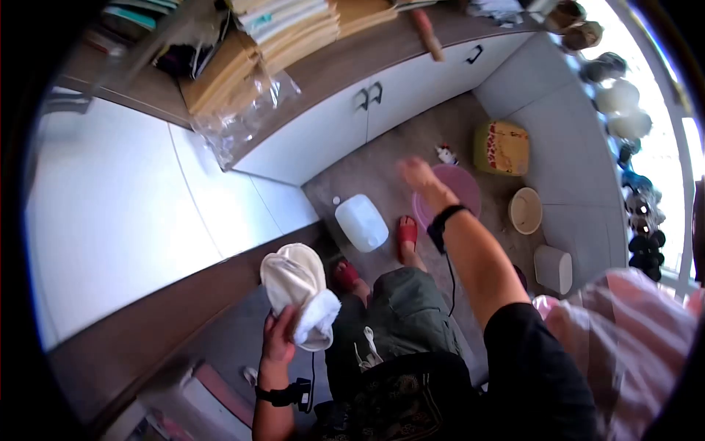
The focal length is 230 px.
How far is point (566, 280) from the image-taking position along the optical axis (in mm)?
909

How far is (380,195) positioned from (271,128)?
0.79 metres

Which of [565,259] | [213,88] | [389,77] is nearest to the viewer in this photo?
[213,88]

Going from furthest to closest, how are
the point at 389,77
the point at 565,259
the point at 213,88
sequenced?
the point at 565,259, the point at 389,77, the point at 213,88

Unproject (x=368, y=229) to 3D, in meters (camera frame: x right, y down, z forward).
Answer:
(0.014, -0.005, 0.849)

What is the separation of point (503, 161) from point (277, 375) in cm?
121.1

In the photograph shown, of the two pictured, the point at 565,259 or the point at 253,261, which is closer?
the point at 253,261

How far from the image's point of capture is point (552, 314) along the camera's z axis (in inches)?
10.25

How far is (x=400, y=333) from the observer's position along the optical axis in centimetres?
51.9

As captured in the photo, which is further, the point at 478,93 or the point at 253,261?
the point at 478,93

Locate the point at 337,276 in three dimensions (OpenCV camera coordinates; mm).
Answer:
(-141, 231, 1133)

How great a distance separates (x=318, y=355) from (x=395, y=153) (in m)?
0.99

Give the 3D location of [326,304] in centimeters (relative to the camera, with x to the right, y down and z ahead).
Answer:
(-6.6, 12.6, 36.8)

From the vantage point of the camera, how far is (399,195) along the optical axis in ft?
3.73

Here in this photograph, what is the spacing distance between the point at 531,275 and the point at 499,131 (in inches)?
37.87

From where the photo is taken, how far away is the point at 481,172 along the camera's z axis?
42.46 inches

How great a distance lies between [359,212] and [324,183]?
0.39 m

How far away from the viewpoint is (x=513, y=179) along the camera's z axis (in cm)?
103.8

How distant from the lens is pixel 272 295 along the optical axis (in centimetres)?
37.0

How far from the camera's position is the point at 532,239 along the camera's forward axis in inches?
45.51

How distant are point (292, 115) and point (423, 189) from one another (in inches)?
12.38

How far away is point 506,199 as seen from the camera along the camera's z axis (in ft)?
3.61
